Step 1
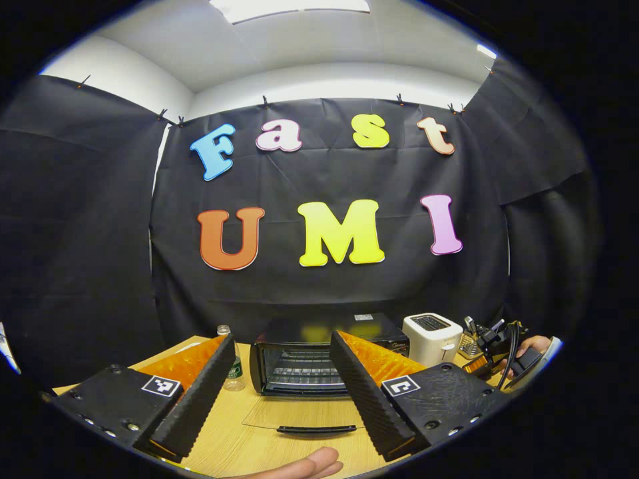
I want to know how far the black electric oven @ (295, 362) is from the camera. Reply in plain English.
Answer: The black electric oven @ (295, 362) appears at a camera distance of 49cm.
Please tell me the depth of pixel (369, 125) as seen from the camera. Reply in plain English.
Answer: Along the camera's viewing axis, pixel (369, 125) is 97cm out.
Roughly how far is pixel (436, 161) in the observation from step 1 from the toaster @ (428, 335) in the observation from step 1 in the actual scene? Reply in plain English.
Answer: The distance of pixel (436, 161) in the observation from step 1 from the toaster @ (428, 335) in the observation from step 1 is about 91cm.
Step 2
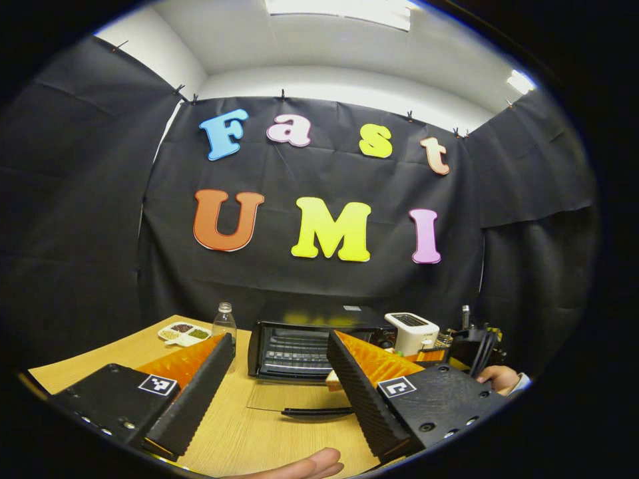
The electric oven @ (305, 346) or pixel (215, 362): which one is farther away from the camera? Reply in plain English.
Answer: Between the electric oven @ (305, 346) and pixel (215, 362), the object deeper in the scene is the electric oven @ (305, 346).
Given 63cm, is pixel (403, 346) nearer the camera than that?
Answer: yes
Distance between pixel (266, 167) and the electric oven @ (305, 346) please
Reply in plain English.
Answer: The real-world distance between pixel (266, 167) and the electric oven @ (305, 346) is approximately 84cm.
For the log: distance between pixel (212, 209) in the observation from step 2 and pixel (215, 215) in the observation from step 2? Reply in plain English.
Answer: The distance from pixel (212, 209) in the observation from step 2 to pixel (215, 215) in the observation from step 2 is 3cm.
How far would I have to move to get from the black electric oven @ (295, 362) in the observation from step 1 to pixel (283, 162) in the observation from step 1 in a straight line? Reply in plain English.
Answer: The direct distance between the black electric oven @ (295, 362) in the observation from step 1 and pixel (283, 162) in the observation from step 1 works out to 90cm.
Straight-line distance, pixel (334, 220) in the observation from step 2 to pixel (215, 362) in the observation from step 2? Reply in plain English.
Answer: The distance of pixel (334, 220) in the observation from step 2 from pixel (215, 362) in the observation from step 2 is about 85cm.
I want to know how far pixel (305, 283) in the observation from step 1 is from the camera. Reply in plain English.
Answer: The photo places pixel (305, 283) in the observation from step 1 at a depth of 79cm.
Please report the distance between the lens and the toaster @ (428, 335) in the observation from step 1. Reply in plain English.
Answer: The camera's distance to the toaster @ (428, 335) in the observation from step 1 comes out to 41cm.
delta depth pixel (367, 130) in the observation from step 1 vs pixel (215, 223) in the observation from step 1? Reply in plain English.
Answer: The offset in depth of pixel (367, 130) in the observation from step 1 relative to pixel (215, 223) in the observation from step 1 is 14cm.
